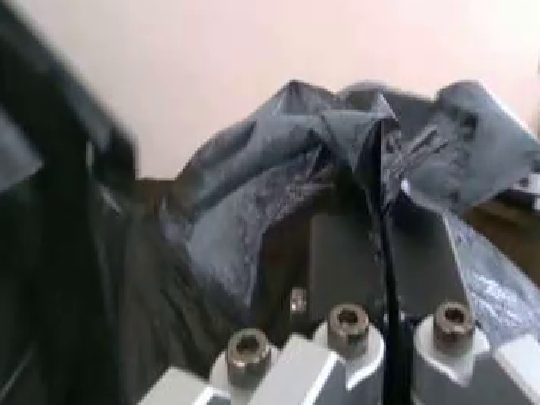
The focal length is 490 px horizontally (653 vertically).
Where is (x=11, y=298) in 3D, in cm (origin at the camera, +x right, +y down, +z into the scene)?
(-17.8, 5.0, 35.9)

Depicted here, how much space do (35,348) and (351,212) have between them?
338 millimetres

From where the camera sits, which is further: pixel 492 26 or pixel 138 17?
pixel 492 26

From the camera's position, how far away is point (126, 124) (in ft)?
1.50

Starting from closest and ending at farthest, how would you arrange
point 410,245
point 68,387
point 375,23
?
point 410,245
point 68,387
point 375,23

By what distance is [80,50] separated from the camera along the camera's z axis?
410 mm

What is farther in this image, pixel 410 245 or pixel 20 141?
pixel 20 141

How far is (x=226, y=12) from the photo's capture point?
51.1 centimetres

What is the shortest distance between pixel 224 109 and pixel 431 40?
0.51 m

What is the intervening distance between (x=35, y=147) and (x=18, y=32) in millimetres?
59

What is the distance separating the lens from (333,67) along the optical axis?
0.67m

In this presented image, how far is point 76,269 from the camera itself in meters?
0.39

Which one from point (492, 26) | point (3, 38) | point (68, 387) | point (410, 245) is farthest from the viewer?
point (492, 26)

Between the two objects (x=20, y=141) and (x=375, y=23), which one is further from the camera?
(x=375, y=23)

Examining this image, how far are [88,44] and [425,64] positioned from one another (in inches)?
25.34

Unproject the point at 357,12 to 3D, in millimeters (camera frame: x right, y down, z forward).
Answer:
(126, -202, 682)

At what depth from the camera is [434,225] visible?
0.378ft

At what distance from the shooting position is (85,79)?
418 mm

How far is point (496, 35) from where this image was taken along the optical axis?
112.7 cm

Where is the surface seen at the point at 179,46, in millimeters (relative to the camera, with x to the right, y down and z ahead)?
(-85, -112, 478)

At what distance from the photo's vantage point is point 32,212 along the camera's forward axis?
0.36 m

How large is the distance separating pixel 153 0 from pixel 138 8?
16 mm

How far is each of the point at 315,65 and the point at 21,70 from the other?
38.1 cm
